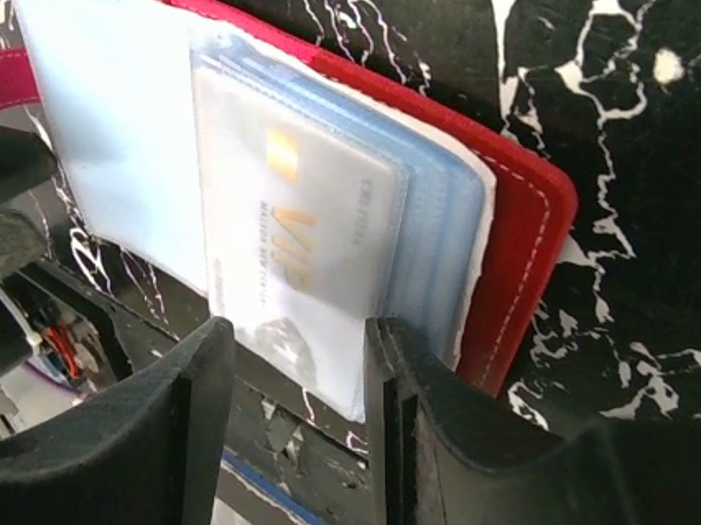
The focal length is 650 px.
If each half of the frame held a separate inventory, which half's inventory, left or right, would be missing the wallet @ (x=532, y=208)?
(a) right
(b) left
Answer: (b) left
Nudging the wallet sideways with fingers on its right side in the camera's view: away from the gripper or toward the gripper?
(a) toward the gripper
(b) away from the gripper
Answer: (a) toward the gripper
